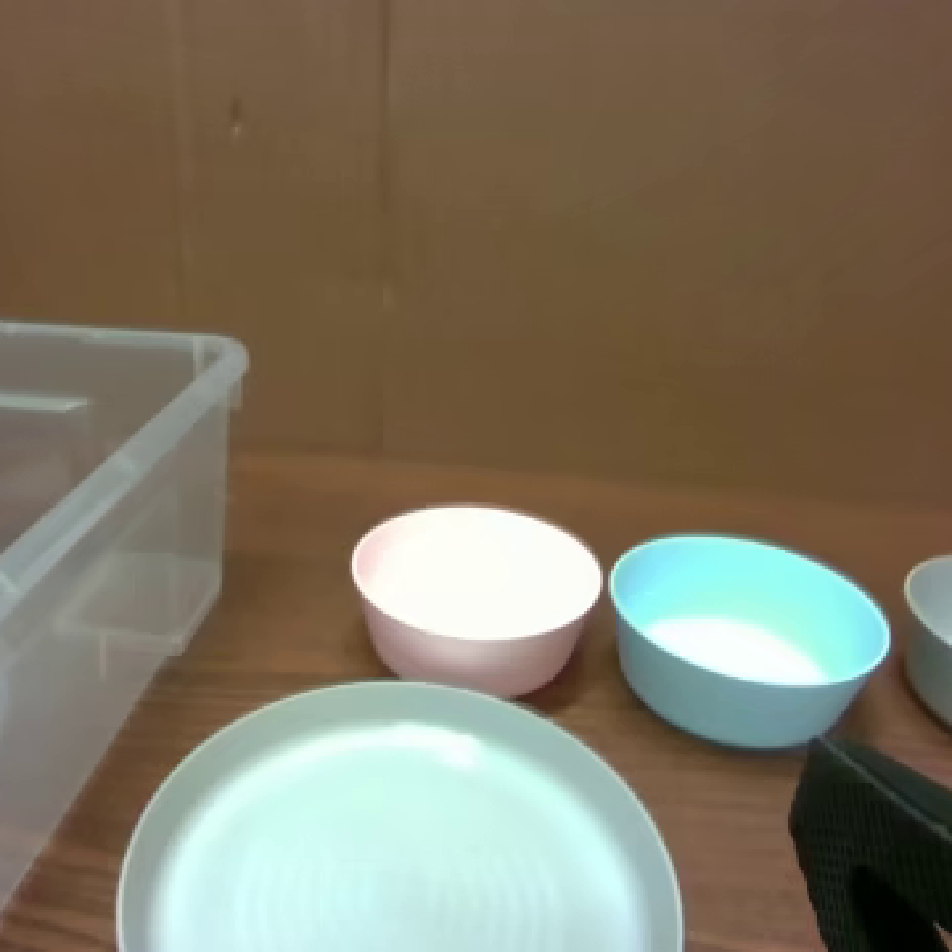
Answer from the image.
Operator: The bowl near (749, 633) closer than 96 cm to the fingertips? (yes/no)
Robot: Yes
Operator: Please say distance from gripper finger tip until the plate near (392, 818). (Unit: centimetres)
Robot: 25.8 cm
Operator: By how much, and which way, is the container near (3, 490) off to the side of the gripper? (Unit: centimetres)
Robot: Left by 21.4 cm
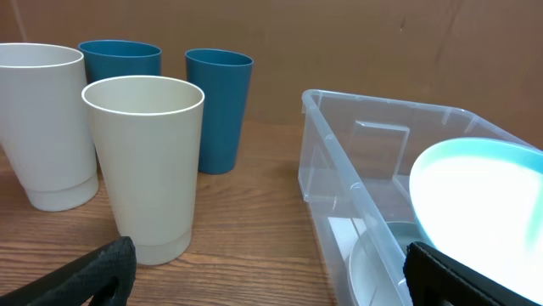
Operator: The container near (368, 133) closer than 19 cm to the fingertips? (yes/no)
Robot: No
